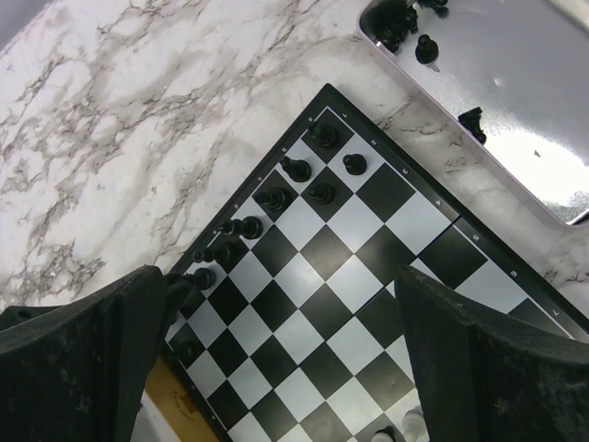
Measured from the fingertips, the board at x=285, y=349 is 189 mm away.
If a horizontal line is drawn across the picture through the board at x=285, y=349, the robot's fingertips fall above it.
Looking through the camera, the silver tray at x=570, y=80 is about 251 mm away.
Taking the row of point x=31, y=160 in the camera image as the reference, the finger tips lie below it.
